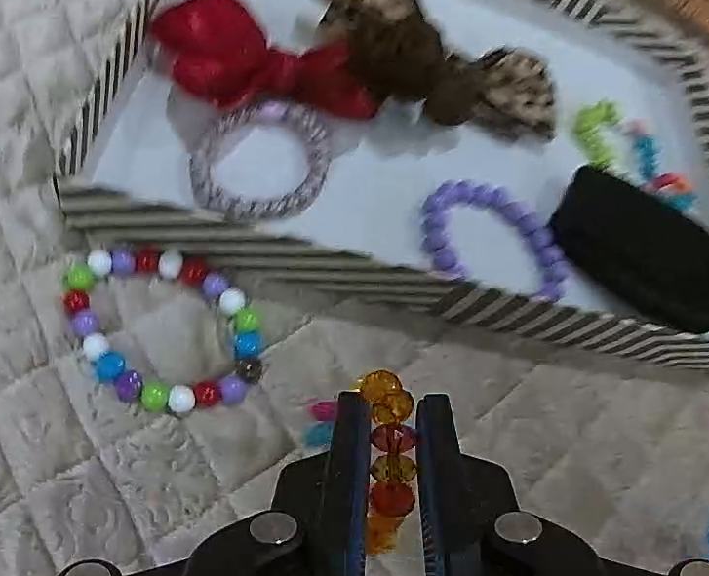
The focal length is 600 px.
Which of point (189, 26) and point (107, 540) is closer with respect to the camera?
point (107, 540)

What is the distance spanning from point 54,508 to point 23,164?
0.449ft

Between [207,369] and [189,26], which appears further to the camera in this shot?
[189,26]

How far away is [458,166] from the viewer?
0.912 feet

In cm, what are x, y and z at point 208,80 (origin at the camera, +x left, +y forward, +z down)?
(5.7, 21.9, -8.0)

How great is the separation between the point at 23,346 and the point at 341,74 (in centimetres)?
17.1

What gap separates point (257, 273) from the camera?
0.221 metres

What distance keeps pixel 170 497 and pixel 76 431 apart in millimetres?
38

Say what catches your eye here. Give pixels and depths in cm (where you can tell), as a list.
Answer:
- black pouch (649, 257): 25.3 cm
- leopard bow (435, 52): 24.7 cm
- purple bracelet (483, 239)
- multicolour bead bracelet (163, 336)
- striped tray (297, 257): 20.7 cm
- lilac ring (263, 171)

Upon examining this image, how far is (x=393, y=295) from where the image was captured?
8.77 inches

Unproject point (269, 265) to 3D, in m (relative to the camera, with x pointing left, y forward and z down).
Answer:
(0.030, 0.215, -0.008)

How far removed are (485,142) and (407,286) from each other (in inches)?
4.46

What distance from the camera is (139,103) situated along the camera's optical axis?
0.242 meters

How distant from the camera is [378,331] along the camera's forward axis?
9.10 inches

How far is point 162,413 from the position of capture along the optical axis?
0.635 ft

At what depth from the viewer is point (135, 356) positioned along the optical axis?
0.199m

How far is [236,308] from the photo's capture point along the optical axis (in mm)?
213

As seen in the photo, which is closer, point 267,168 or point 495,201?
point 267,168
